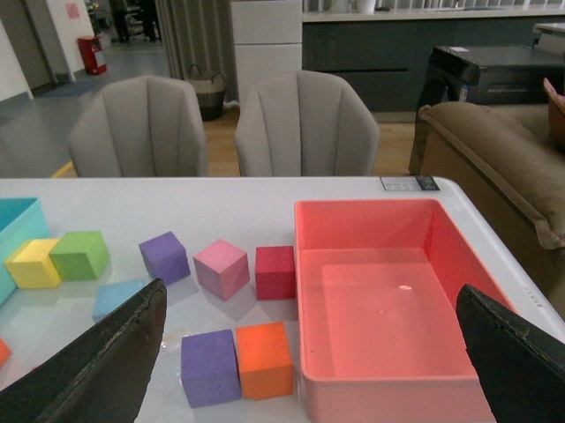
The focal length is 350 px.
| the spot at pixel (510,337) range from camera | 3.1 inches |
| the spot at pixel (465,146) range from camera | 51.2 inches |
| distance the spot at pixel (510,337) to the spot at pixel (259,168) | 43.1 inches |
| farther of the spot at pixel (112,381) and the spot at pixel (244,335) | The spot at pixel (244,335) |
